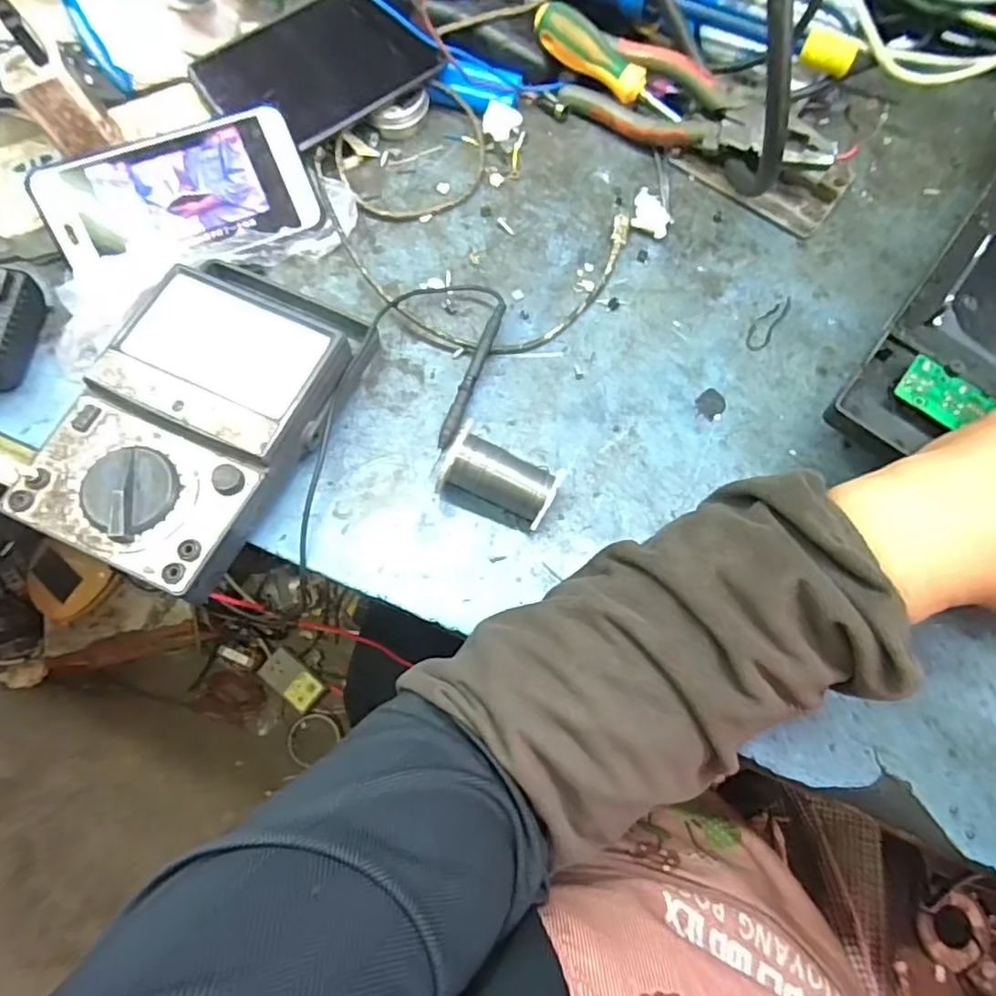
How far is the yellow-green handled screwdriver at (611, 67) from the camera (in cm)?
44.4
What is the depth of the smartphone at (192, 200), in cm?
38.4
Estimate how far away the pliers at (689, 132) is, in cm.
43.9
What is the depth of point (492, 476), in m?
0.334
